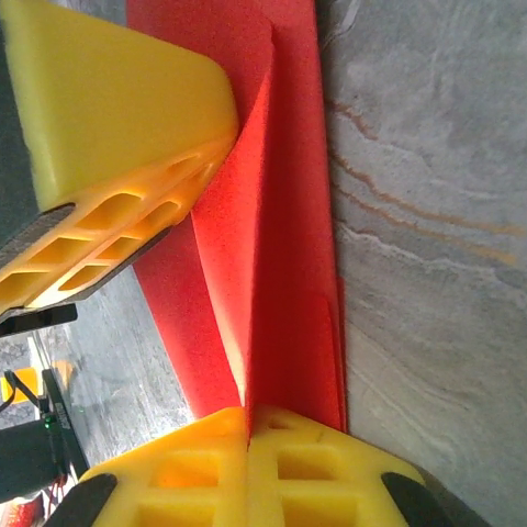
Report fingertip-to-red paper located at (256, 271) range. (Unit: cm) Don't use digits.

three centimetres

